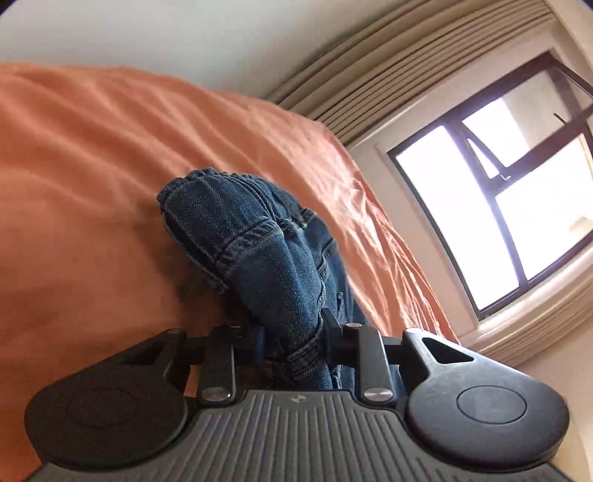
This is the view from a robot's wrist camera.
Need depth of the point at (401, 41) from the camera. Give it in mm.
1100 millimetres

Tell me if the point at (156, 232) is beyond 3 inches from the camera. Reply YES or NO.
YES

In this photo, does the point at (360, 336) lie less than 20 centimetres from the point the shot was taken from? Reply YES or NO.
YES

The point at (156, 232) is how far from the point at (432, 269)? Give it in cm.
181.0 centimetres

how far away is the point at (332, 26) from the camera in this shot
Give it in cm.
100.3 centimetres

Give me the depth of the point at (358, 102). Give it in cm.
130.5 centimetres

